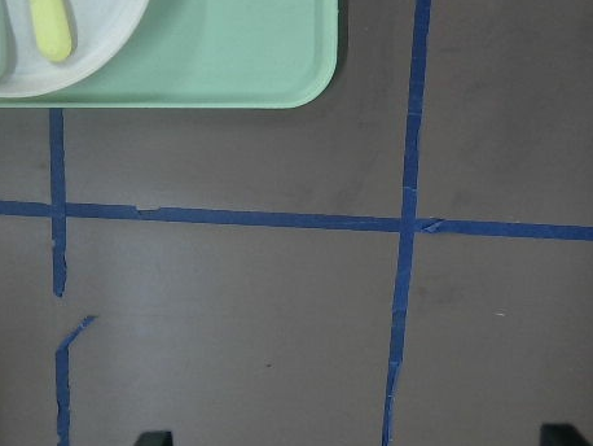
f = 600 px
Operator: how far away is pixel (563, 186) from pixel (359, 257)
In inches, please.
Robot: 5.9
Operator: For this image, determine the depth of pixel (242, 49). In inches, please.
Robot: 15.7
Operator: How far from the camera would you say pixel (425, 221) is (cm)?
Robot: 42.0
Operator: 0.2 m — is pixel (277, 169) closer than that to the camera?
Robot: no
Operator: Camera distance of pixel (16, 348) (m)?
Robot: 0.444
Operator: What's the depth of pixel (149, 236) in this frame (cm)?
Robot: 42.6
